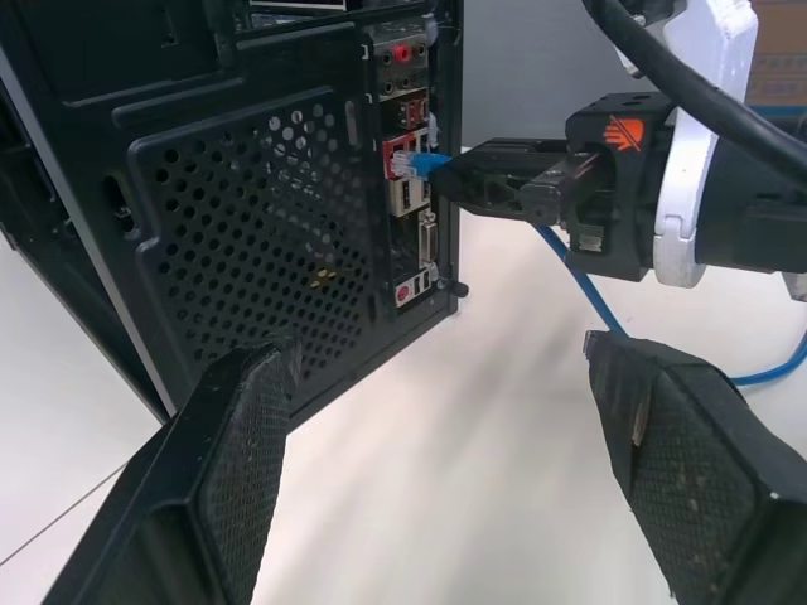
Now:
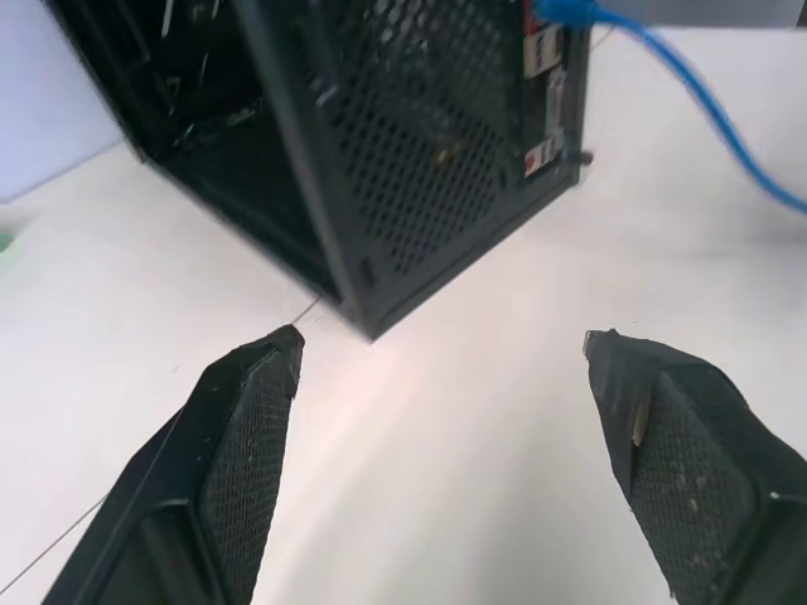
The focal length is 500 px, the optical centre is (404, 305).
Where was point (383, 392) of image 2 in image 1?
hidden
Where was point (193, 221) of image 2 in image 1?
[55, 320]
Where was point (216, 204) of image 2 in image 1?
[81, 306]
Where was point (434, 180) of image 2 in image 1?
[288, 317]
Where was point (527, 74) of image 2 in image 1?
[394, 214]
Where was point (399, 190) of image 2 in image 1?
[244, 330]
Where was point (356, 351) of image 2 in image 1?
hidden
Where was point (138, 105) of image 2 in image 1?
[12, 191]
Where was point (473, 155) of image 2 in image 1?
[335, 291]
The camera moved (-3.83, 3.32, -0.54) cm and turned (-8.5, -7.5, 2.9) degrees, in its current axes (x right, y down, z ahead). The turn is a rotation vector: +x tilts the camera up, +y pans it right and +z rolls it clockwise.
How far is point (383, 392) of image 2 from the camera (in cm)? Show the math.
Same point in image 1: hidden, so can't triangulate
Depth by eye ≈ 24.4 cm
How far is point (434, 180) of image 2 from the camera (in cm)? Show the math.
Same point in image 1: (288, 317)
Lens distortion: small
Without the rotation = (288, 317) rotated by (8.5, 7.5, -2.9) degrees = (354, 247)
Parallax in x = 354 - 434 = -80 px
Pixels from centre = 354 - 404 = -50 px
Depth = (focal length × move right - pixels from centre × move ahead) / parallax = (500 × (-3.83) - (-50) × (-0.54)) / (-80) = (-1915 - 27) / (-80) = -1942 / (-80) = 24.3 cm
